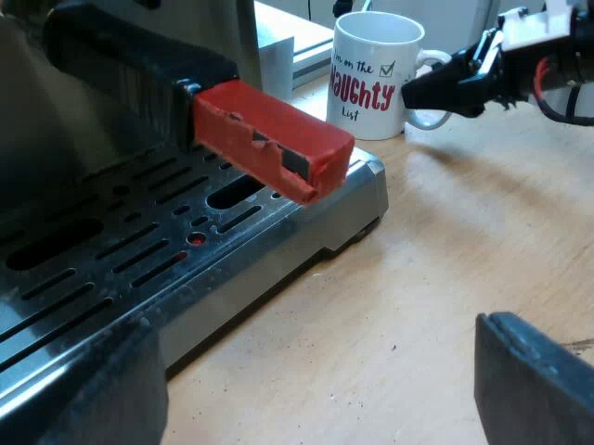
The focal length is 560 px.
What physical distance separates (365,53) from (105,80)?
1.127 ft

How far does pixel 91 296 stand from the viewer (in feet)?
0.935

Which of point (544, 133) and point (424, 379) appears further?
point (544, 133)

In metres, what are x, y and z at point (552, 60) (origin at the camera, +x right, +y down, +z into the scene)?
(0.175, -0.125, 0.401)

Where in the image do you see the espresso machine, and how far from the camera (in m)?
[56, 158], 0.344 m

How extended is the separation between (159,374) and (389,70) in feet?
1.404

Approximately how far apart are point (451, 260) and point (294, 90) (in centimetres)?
29.1

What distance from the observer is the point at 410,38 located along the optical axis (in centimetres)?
53.2

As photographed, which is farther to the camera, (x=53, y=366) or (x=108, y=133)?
(x=108, y=133)

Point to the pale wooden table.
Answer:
(445, 278)

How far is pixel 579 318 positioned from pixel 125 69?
33.2 cm

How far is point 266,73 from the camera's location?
0.516 m

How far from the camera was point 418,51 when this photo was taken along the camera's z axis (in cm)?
49.6

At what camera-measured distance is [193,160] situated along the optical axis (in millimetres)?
392

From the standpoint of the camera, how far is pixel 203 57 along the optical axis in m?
0.173

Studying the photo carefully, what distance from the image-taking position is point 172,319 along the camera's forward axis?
28.8 cm

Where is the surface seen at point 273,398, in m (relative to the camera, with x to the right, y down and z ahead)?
(-0.017, 0.089, 0.311)

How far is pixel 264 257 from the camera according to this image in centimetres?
33.7

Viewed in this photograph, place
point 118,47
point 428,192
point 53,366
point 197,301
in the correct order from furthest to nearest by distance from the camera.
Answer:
point 428,192, point 197,301, point 53,366, point 118,47
